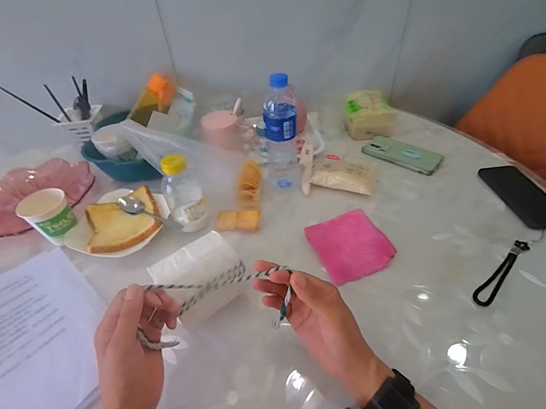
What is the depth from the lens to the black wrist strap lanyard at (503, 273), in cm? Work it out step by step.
Opposite edges: (527, 242), (476, 304)
Physical size across the line of sight ~ 11.9 cm
Size in the image = sqrt((527 - 476)**2 + (304 - 242)**2) = 80 px
Focal length ~ 300 px
Distance = focal length * physical size / size in the image = 300 * 11.9 / 80 = 44.6 cm
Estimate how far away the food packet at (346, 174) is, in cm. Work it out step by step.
Opposite edges: (313, 168), (373, 179)
Physical size across the line of sight ~ 12.8 cm
Size in the image = sqrt((373 - 313)**2 + (179 - 168)**2) = 61 px
Distance = focal length * physical size / size in the image = 300 * 12.8 / 61 = 63.0 cm
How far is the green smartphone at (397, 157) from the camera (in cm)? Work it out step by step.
Opposite edges: (365, 144), (437, 168)
Physical size across the line of sight ~ 16.9 cm
Size in the image = sqrt((437 - 365)**2 + (168 - 144)**2) = 76 px
Distance = focal length * physical size / size in the image = 300 * 16.9 / 76 = 66.7 cm
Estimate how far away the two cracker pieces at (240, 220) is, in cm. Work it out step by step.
Opposite edges: (216, 219), (259, 221)
Physical size across the line of sight ~ 7.9 cm
Size in the image = sqrt((259 - 216)**2 + (221 - 219)**2) = 43 px
Distance = focal length * physical size / size in the image = 300 * 7.9 / 43 = 55.1 cm
